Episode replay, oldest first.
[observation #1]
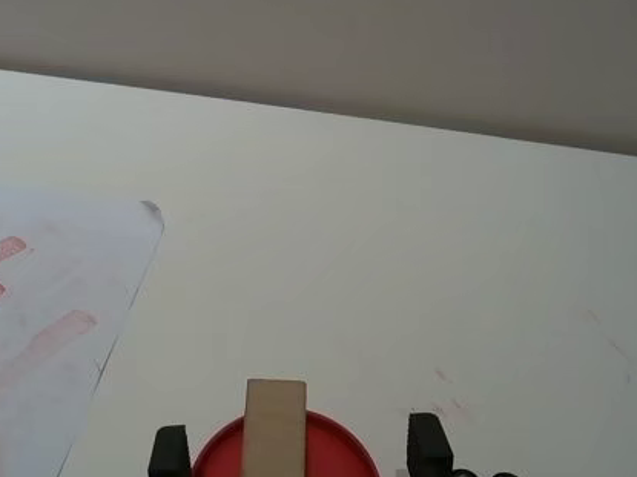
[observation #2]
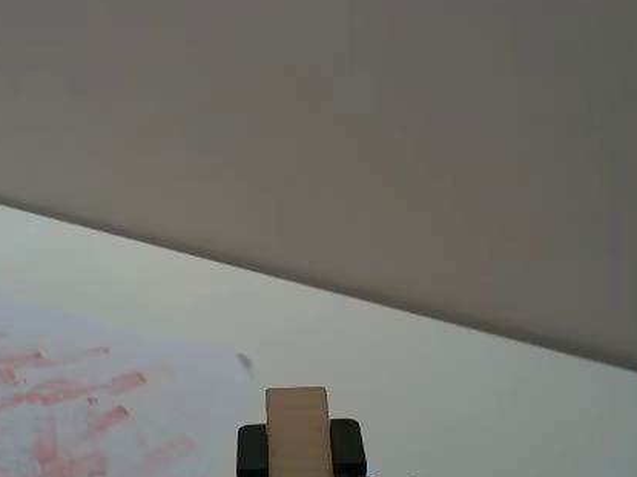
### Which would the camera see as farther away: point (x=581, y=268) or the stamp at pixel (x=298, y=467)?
Point (x=581, y=268).

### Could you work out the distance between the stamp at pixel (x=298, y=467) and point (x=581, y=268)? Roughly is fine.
27 cm.

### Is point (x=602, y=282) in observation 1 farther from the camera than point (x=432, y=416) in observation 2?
No.

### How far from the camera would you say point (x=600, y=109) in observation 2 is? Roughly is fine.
31 cm.

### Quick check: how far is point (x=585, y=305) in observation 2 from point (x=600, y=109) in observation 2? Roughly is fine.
13 cm.

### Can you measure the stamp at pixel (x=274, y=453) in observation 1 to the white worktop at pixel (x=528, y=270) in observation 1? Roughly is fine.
16 cm.

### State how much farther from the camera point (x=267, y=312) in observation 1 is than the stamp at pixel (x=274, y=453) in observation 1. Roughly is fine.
8 cm.

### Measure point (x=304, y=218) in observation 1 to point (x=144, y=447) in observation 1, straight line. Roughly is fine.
12 cm.

